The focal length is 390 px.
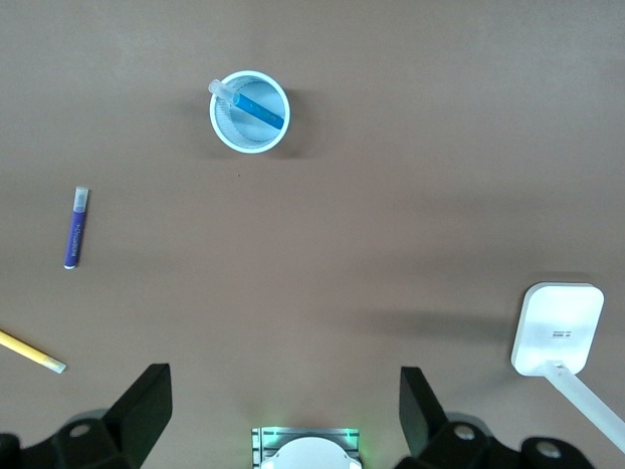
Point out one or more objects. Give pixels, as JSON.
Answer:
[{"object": "cup", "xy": [232, 132]}]

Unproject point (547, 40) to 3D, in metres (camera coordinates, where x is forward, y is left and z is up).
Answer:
(0.498, -0.305, 0.252)

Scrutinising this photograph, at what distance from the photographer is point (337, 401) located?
68.0 cm

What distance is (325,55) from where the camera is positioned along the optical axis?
50.7 cm

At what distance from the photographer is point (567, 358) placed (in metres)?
0.624

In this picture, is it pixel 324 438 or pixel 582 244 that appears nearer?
pixel 582 244

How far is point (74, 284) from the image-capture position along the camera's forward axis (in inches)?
24.19

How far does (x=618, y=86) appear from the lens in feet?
1.691

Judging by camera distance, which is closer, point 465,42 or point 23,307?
point 465,42

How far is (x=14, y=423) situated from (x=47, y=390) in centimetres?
10.4

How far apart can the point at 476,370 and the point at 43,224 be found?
732mm

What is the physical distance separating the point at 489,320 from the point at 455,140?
0.300 metres

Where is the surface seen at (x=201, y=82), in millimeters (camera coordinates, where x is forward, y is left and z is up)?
(519, 149, 203)

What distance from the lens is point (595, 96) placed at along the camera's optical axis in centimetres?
51.9

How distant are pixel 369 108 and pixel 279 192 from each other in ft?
0.557

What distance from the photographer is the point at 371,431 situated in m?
0.701

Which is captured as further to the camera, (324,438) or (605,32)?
(324,438)

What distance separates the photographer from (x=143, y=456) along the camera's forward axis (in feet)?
0.410
